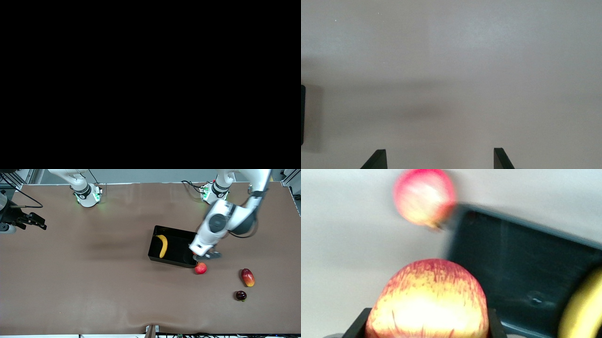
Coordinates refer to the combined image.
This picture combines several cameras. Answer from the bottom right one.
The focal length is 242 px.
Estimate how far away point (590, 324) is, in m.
0.34
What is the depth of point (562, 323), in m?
0.38
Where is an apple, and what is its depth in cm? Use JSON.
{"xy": [427, 322], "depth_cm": 11.2}
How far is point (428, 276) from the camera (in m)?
0.13
